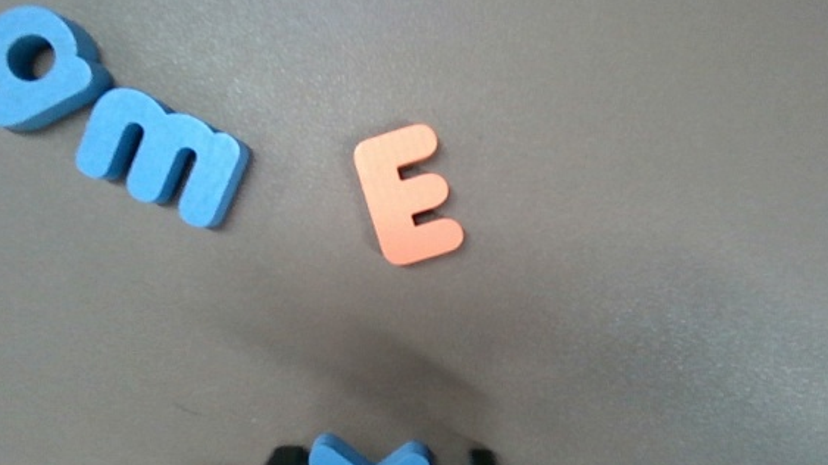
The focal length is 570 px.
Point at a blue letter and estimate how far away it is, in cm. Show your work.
Location: (131, 133)
Opposite edges: (89, 122), (235, 191)
Span in pixels = sqrt((235 - 89)^2 + (191 - 122)^2) = 161 px
True span ≈ 3.8 cm
Distance = focal length * true span / span in pixels = 570 * 3.8 / 161 = 13.5 cm
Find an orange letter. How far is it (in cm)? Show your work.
Location: (396, 199)
Opposite edges: (390, 133), (426, 257)
Span in pixels = sqrt((426 - 390)^2 + (257 - 133)^2) = 129 px
True span ≈ 3.1 cm
Distance = focal length * true span / span in pixels = 570 * 3.1 / 129 = 13.7 cm
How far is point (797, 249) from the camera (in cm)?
14.8
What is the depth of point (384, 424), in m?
0.15
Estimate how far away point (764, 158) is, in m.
0.14
